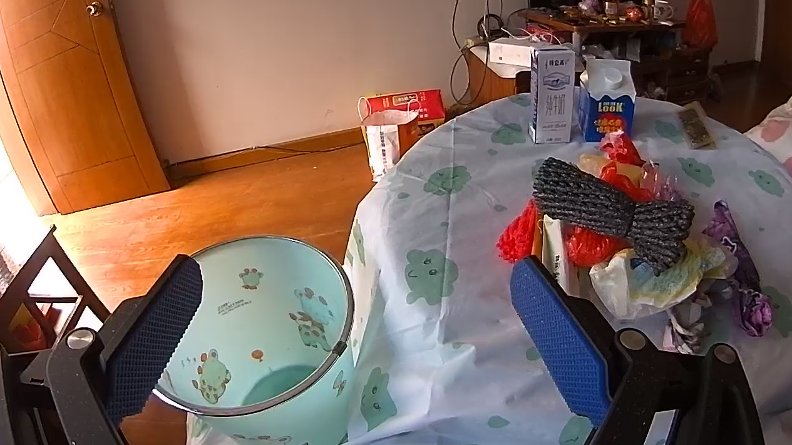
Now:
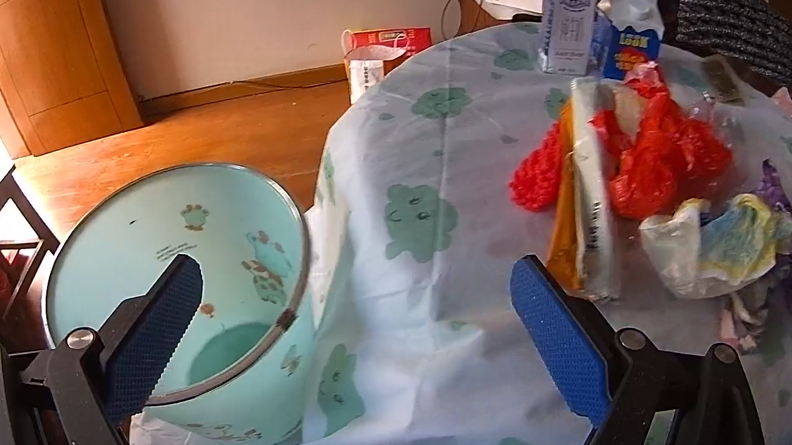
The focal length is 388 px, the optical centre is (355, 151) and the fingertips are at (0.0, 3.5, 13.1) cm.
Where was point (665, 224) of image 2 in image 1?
[603, 269]
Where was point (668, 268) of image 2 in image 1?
[609, 299]
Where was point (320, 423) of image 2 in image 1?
[363, 426]
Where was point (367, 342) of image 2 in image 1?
[396, 363]
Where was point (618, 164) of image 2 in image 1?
[576, 226]
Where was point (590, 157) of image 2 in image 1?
[554, 222]
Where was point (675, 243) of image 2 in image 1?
[612, 282]
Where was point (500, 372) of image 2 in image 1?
[486, 374]
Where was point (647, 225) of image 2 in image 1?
[593, 270]
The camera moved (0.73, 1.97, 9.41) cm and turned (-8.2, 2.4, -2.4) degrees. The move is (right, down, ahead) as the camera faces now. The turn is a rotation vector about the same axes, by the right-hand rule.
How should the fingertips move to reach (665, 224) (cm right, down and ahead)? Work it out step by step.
Match in image 1: (603, 269)
Lens distortion: too large to triangulate
Depth ≈ 14.3 cm
Right of the camera ≈ 15.3 cm
Down from the camera ≈ 3.6 cm
From the fingertips = (right, down, depth) - fingertips = (15.3, 3.6, 14.3) - (0.0, 3.5, 13.1) = (15.3, 0.1, 1.2) cm
Between the fingers? no
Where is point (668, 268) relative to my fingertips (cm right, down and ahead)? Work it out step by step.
Match in image 1: (609, 299)
Lens distortion: too large to triangulate
Depth ≈ 13.8 cm
Right of the camera ≈ 15.5 cm
Down from the camera ≈ 5.8 cm
From the fingertips = (right, down, depth) - fingertips = (15.5, 5.8, 13.8) - (0.0, 3.5, 13.1) = (15.5, 2.3, 0.7) cm
Between the fingers? no
